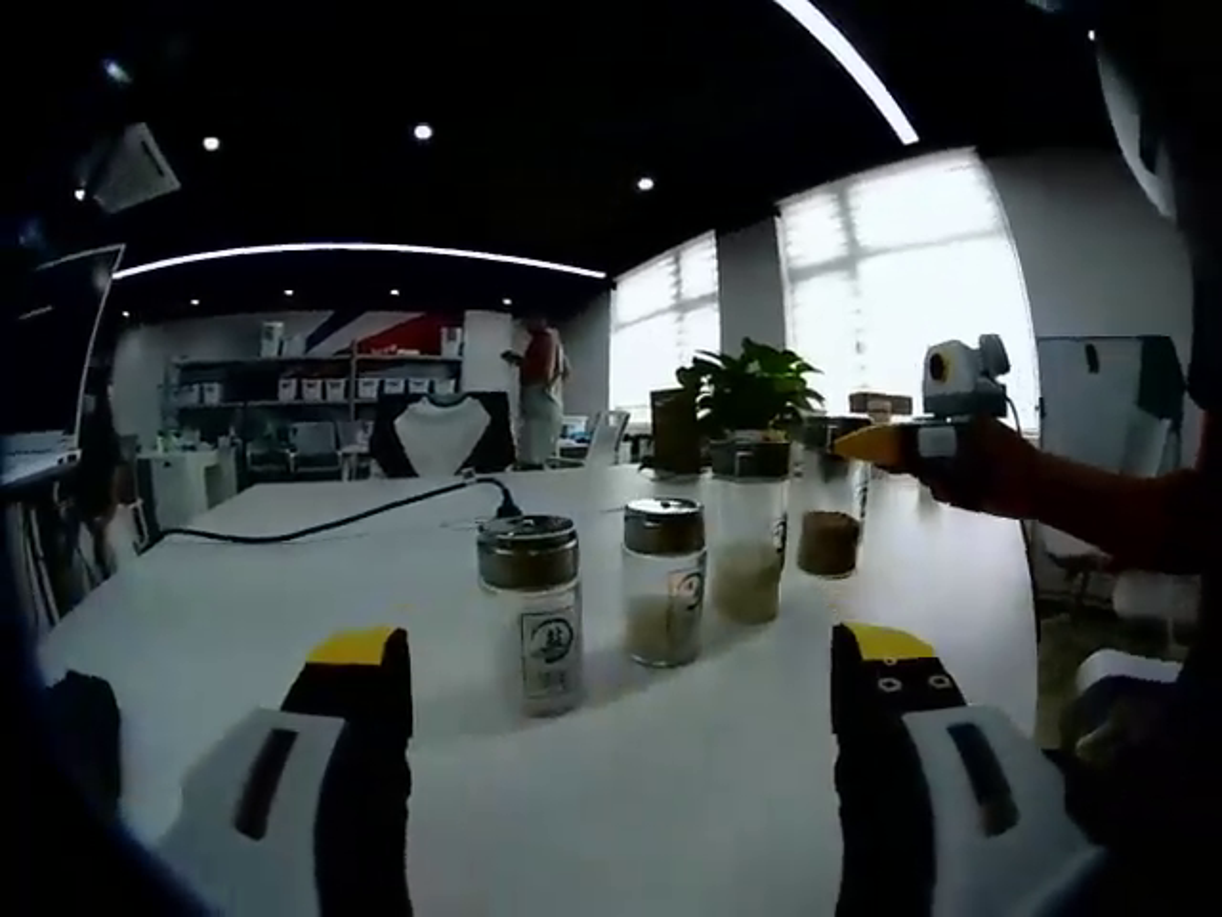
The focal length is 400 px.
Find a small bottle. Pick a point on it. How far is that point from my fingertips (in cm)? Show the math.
Where the fingertips would meet: pixel (616, 612), depth ≈ 12.4 cm
Small bottle: pixel (663, 530), depth ≈ 19.9 cm
Forward = object depth − fingertip depth = 19.9 − 12.4 = 7.5 cm
Right of the fingertips ≈ 2.2 cm
Down from the fingertips ≈ -1.4 cm
Straight-line distance = √(forward² + right² + down²) = √(7.5² + 2.2² + (-1.4)²) = 7.9 cm
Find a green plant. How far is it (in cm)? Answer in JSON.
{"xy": [757, 390], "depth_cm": 93.9}
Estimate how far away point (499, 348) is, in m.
5.056
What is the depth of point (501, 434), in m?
1.197
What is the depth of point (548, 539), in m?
0.156
